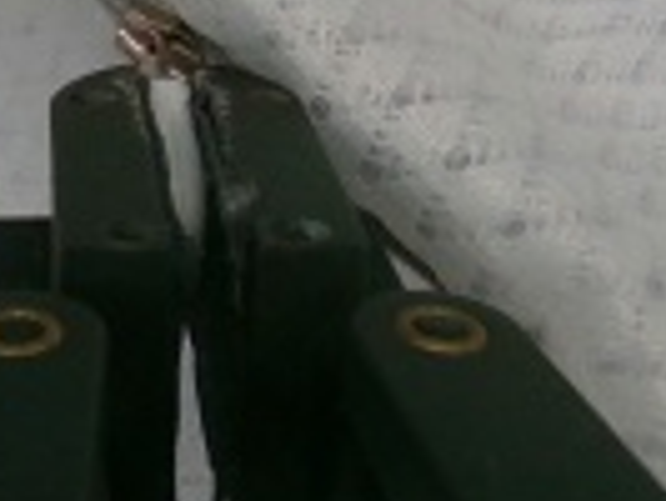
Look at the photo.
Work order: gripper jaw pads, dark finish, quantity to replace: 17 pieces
Does the spot at column 498, row 247 lie beyond 5 centimetres of the camera? Return a boolean.
true

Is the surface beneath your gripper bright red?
No, the surface is whitish or pale grey.

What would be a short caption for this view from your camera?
Dark gripper above pale textured surface

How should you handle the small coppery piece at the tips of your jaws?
Gently, with a steady grip

Give the 3D distance separating the spot at column 433, row 268 and the point at column 147, row 47. I need it in cm. No need to be exact. Spell it out.
three centimetres

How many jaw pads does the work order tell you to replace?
The work order says to replace 17 pieces.

